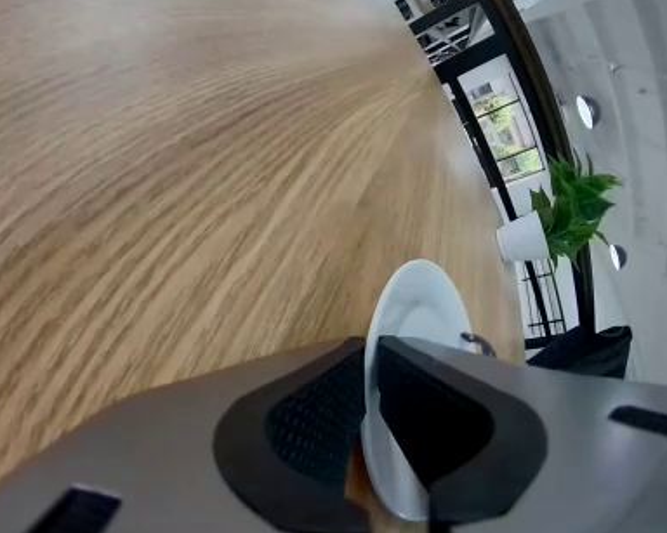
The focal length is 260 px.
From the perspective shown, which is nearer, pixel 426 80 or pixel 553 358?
pixel 426 80

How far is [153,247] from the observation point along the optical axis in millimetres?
68

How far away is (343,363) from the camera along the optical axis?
0.323ft

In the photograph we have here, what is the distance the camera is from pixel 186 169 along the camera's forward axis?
0.251ft

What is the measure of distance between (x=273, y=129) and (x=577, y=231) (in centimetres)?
56.1

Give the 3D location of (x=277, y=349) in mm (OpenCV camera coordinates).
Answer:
(-20, 29, 93)

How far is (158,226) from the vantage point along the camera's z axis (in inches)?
2.73

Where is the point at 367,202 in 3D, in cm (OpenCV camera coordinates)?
(1.9, -3.7, 14.9)

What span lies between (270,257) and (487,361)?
3.30 inches

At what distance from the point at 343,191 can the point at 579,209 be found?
0.523 m

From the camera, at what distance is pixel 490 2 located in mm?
364

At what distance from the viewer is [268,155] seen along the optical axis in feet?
0.332

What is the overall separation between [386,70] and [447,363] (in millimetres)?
280

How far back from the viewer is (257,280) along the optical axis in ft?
0.301

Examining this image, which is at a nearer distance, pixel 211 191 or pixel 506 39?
pixel 211 191

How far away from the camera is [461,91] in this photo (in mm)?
570

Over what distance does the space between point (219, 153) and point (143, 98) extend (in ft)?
0.105

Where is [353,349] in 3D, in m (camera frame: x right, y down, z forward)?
(0.008, 0.034, 0.106)

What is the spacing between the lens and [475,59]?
0.488 meters

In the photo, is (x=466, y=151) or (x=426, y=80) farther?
(x=466, y=151)

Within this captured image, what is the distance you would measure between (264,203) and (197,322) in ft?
0.158

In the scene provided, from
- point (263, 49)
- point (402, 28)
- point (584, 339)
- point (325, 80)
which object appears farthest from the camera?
point (584, 339)

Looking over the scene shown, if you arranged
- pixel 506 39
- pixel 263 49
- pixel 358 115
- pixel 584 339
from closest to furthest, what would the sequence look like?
pixel 263 49
pixel 358 115
pixel 506 39
pixel 584 339
